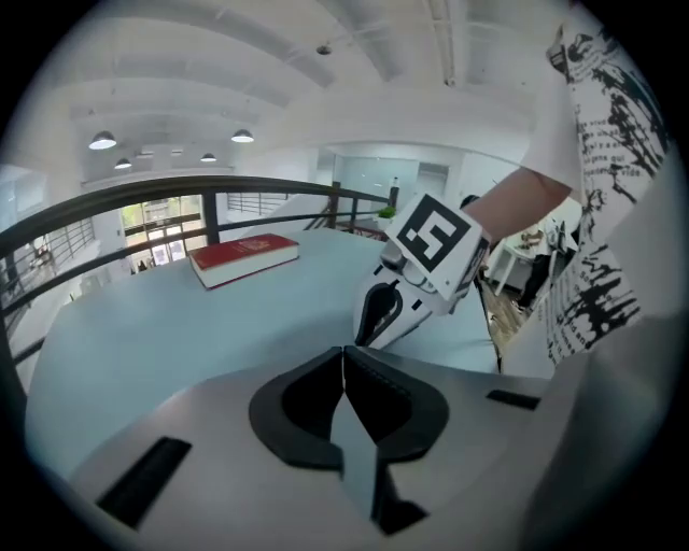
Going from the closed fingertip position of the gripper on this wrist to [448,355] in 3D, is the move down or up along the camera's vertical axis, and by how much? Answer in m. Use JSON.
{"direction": "down", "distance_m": 0.081}

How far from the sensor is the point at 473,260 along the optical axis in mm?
108

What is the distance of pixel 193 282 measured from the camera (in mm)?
307

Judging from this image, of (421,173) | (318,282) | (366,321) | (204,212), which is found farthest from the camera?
(421,173)

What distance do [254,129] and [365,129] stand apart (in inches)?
157.89

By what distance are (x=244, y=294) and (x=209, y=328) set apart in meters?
0.106

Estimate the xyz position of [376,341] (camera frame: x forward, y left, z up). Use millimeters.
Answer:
(185, -40, -86)

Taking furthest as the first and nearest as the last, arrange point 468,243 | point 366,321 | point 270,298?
1. point 270,298
2. point 366,321
3. point 468,243

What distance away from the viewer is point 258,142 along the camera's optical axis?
423.0cm

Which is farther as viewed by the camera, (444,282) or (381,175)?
(381,175)

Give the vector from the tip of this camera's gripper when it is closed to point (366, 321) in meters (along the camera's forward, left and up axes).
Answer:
(0.098, -0.023, -0.013)

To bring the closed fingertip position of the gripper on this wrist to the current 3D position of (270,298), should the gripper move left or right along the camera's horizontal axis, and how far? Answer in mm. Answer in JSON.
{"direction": "left", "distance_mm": 152}

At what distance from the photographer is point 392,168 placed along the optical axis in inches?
170.32

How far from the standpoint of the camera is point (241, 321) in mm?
239

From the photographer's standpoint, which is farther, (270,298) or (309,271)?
(309,271)

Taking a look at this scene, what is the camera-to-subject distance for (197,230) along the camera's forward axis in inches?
22.90

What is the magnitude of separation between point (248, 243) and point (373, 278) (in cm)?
40.7

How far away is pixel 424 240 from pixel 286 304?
0.854ft

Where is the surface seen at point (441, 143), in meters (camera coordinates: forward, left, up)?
(2.404, -1.939, 2.505)

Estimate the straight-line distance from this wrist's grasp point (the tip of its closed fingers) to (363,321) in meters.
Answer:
0.097

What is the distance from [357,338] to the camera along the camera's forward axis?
20.3cm

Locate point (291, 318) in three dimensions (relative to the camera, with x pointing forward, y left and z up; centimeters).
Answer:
(26.6, 8.9, -8.1)

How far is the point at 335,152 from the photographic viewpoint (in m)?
4.557

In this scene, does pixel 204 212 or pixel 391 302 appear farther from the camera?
pixel 204 212

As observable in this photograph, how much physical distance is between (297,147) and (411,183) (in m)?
3.477

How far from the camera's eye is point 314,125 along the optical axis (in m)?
3.426

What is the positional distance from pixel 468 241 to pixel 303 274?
1.208 feet
